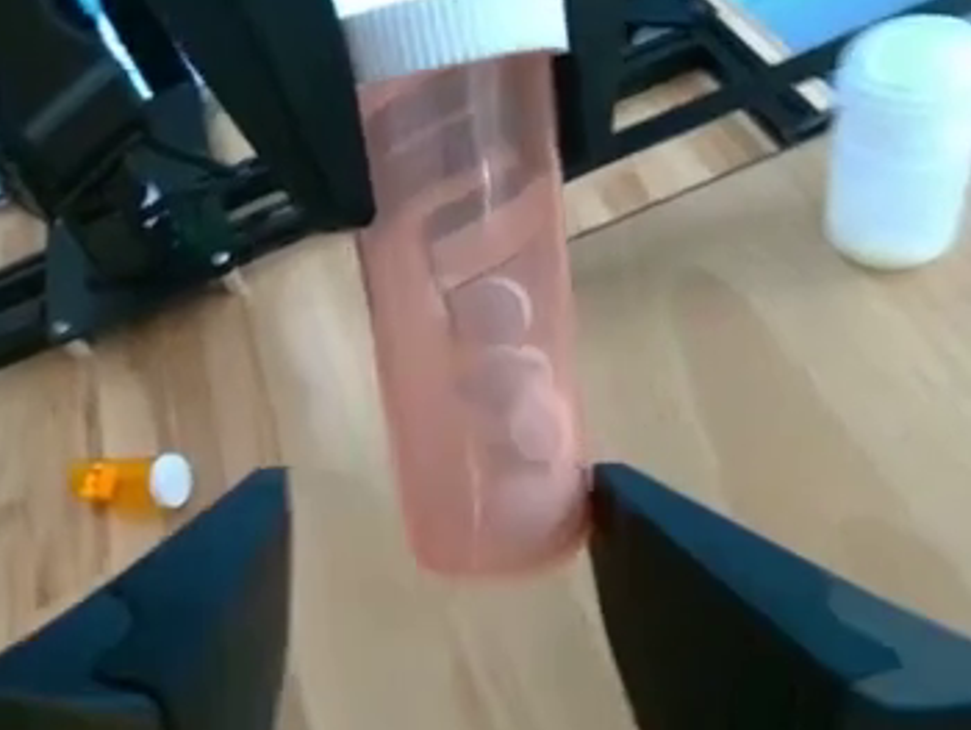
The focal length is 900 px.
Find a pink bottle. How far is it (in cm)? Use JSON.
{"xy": [450, 51], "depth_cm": 9.2}
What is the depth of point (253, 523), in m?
0.087
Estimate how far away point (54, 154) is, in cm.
46.3
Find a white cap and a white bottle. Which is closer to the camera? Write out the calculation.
White cap: pixel (495, 18), depth ≈ 9.1 cm
White bottle: pixel (919, 65), depth ≈ 20.8 cm
Comparison: 9.1 < 20.8
Closer to the camera: white cap
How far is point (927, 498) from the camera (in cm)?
20.8
